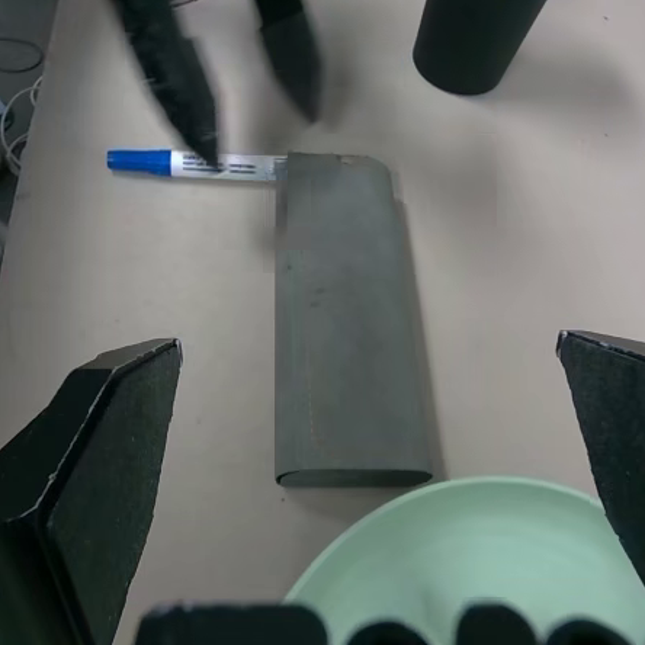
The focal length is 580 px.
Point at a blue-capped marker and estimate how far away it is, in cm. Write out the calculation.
Position in the image: (160, 161)
Edges: (107, 160), (280, 169)
Apparent size = √((280 − 107)² + (169 − 160)²) = 173 px
Real size ≈ 8.0 cm
Distance from the camera = focal length × real size / apparent size = 580 × 8.0 / 173 = 26.8 cm
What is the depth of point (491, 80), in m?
0.322
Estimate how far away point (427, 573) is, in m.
0.196
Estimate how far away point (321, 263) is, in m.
0.243
